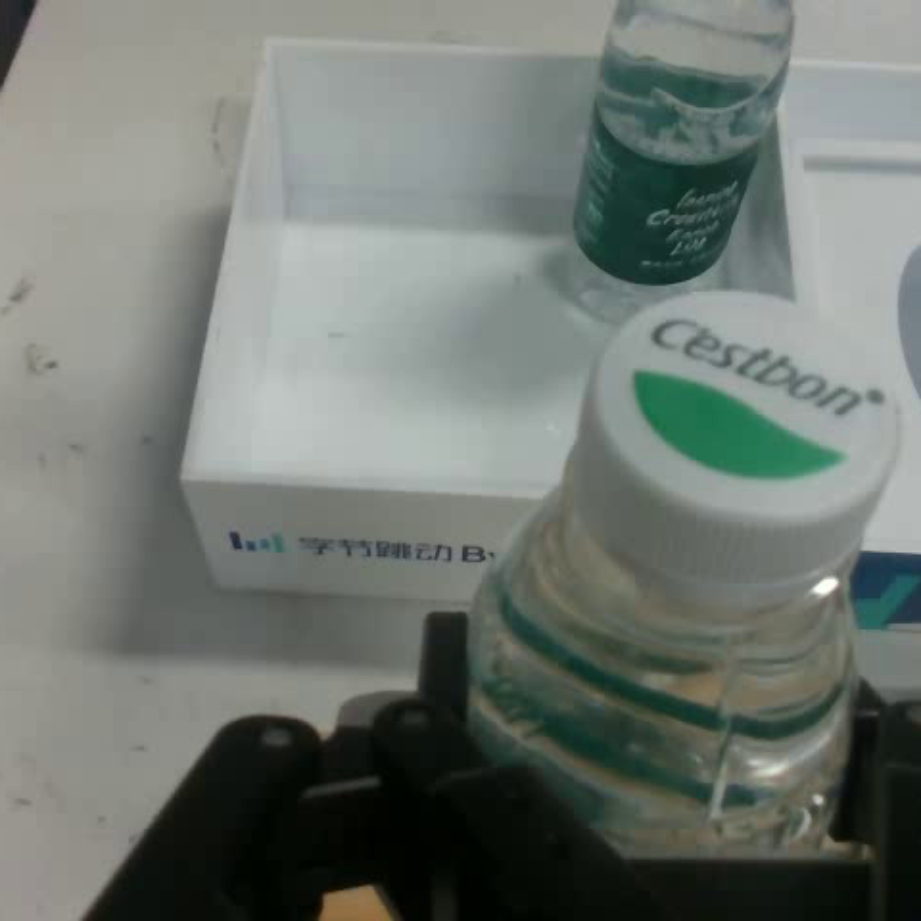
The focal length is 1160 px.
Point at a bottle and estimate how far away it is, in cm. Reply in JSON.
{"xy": [695, 68], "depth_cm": 37.2}
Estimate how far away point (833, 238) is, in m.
0.404
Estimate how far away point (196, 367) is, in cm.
46.0
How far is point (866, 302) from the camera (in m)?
0.390
